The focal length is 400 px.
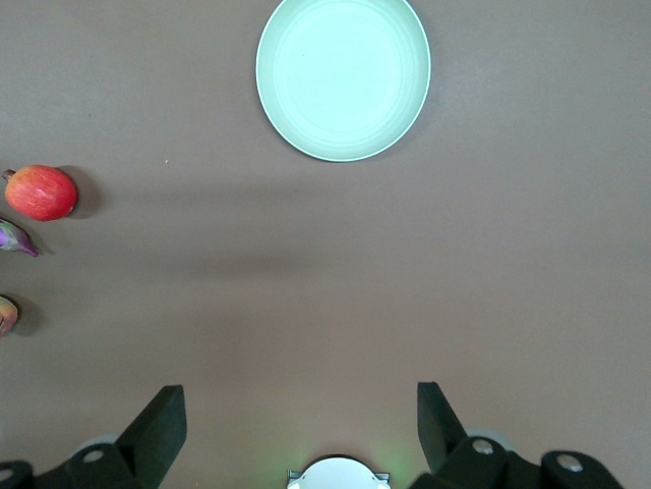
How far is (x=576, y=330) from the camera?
0.621 m

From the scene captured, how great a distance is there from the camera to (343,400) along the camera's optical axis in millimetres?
667

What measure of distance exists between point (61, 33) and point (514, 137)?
63.0 cm

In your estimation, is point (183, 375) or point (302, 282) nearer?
point (302, 282)

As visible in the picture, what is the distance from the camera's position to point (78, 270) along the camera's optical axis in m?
0.614

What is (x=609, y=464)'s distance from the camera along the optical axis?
0.689m

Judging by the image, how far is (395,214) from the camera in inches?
22.74

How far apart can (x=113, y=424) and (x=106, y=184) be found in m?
0.427

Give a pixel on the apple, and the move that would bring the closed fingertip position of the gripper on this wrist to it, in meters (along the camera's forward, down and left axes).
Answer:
(41, 193), offset (0.357, -0.131, 0.372)

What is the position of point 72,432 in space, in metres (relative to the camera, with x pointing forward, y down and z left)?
(0.700, 0.335, 0.459)

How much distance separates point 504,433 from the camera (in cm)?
67.7

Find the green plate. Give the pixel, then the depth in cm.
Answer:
(343,76), 52.4 cm

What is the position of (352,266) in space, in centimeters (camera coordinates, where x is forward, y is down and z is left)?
(60.1, 3.1, -3.7)

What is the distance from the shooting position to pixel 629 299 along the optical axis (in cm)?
60.4

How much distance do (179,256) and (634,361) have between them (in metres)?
0.746

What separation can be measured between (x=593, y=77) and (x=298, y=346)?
57.2cm

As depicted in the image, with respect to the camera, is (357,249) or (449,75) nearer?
(449,75)

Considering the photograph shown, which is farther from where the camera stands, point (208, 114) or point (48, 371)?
point (48, 371)

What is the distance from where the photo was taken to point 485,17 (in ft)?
1.656
